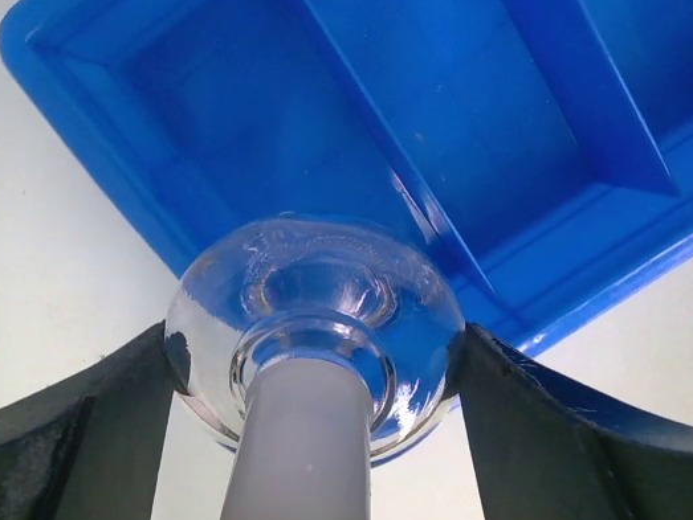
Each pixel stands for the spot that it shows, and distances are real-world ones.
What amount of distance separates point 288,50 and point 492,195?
12.0 centimetres

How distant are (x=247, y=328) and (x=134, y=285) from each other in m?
0.165

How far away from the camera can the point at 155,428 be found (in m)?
0.118

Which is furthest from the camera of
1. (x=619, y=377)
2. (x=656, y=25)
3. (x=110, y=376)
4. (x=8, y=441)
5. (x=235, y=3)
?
(x=619, y=377)

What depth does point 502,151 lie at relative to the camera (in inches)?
10.15

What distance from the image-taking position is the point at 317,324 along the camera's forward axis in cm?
11.6

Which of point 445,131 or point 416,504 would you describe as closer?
point 445,131

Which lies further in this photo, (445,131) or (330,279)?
(445,131)

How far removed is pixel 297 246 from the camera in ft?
0.406

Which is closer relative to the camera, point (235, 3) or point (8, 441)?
point (8, 441)

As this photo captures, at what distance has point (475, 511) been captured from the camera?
31.8cm

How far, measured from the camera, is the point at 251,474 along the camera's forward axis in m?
0.088

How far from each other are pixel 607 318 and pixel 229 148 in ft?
0.733

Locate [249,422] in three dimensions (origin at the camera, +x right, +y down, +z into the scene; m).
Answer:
(-0.019, 0.032, 0.099)

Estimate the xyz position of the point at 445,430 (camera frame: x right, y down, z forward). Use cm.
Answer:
(5.8, 10.0, 30.0)

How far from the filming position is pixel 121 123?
18.5 centimetres

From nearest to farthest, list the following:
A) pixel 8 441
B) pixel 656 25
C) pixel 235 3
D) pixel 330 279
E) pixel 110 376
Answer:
pixel 8 441
pixel 110 376
pixel 330 279
pixel 235 3
pixel 656 25

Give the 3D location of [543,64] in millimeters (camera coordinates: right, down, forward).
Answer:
(91, -90, 244)

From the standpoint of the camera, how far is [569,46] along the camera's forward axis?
219 mm

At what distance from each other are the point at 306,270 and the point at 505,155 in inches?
6.76

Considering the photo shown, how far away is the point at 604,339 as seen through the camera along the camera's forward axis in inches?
11.64

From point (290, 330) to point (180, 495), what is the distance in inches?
9.12

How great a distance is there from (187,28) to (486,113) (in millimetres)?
143
